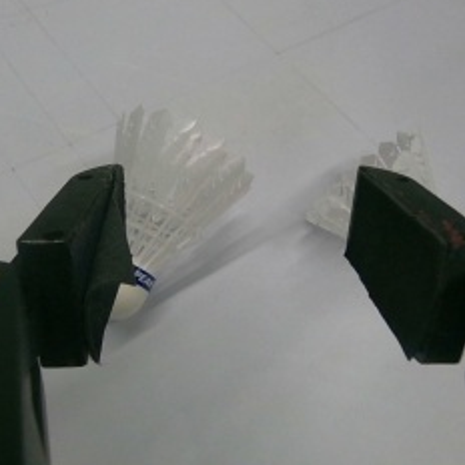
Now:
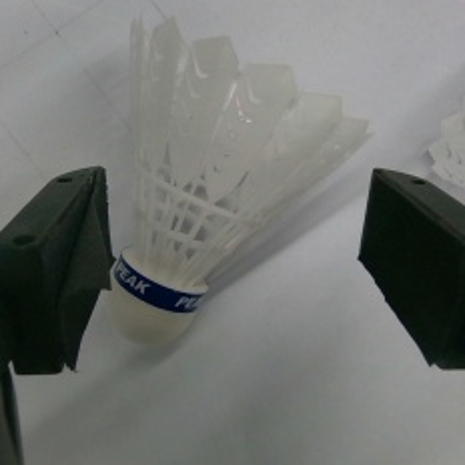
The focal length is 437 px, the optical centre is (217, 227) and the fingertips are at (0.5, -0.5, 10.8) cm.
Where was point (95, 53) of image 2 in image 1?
[91, 155]
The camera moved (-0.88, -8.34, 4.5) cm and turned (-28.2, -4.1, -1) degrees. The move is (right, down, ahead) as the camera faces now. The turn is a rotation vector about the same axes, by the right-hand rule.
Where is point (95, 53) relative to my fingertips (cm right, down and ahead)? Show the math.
Match in image 1: (91, 155)
Lens distortion: small
Corrected for the turn = (91, 155) rotated by (28.2, 4.1, 1) degrees = (102, -107)
Disparity in y = -107 − 53 = -160 px
Pixels from centre = -107 − 227 = -334 px
Depth = (focal length × move down − pixels from centre × move ahead) / disparity = (437 × (-8.34) − (-334) × 4.5) / (-160) = (-3644.58 − (-1503)) / (-160) = -2141.58 / (-160) = 13.4 cm
Right of the camera = (x − centre x) × depth / focal length = (95 − 217) × 13.4 / 437 = -3.7 cm
Down from the camera = (y − centre y) × depth / focal length = (53 − 227) × 13.4 / 437 = -5.3 cm
From the fingertips = (right, down, depth) − fingertips = (-3.7, -5.3, 13.4) − (0.5, -0.5, 10.8) = (-4.2, -4.8, 2.6) cm
Between the fingers? no
